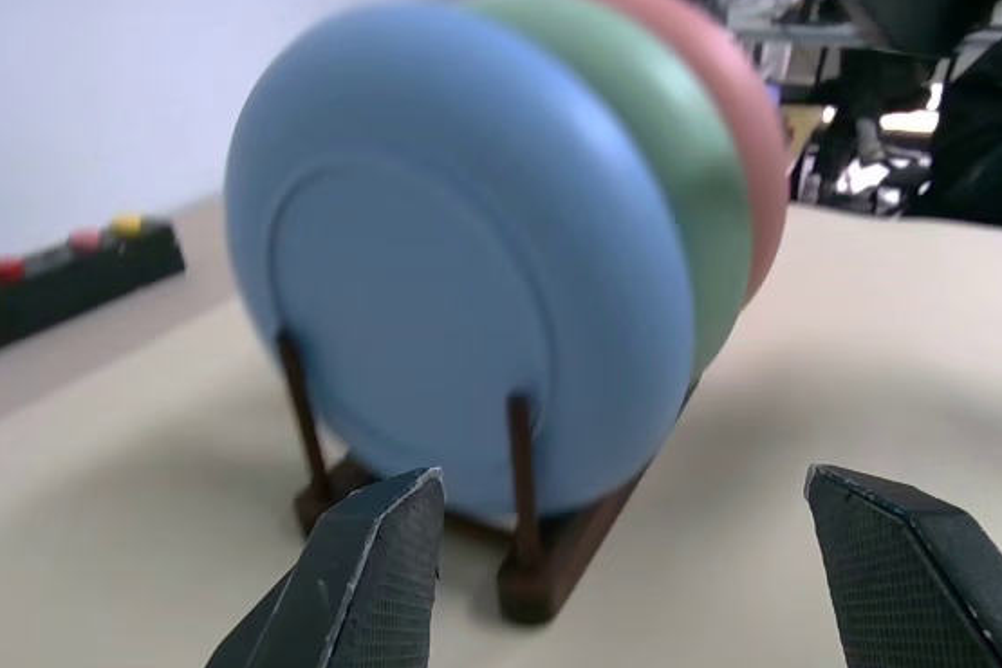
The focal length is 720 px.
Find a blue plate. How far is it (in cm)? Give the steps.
Pixel: (461, 280)
Edge pixels: (300, 38), (626, 480)
Span in pixels = √((626 − 300)² + (480 − 38)²) = 549 px
True span ≈ 16.9 cm
Distance = focal length × true span / span in pixels = 720 × 16.9 / 549 = 22.2 cm
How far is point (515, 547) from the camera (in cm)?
27.0
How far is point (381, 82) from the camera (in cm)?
19.3
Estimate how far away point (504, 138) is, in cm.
18.7
